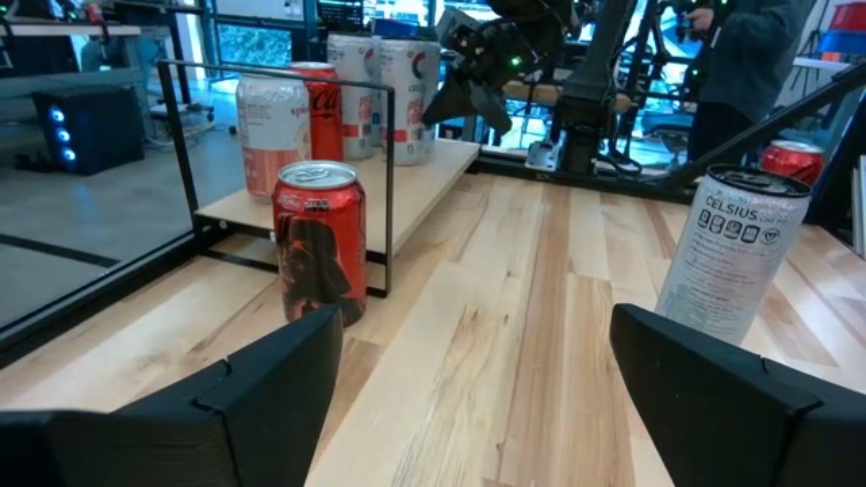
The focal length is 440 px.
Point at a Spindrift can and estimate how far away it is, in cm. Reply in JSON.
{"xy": [403, 53], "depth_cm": 49.1}
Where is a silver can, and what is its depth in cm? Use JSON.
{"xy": [349, 48], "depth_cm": 50.2}
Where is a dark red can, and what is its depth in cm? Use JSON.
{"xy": [792, 160], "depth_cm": 66.5}
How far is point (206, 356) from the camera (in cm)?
30.5
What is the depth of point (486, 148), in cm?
79.2
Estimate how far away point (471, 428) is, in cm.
26.7
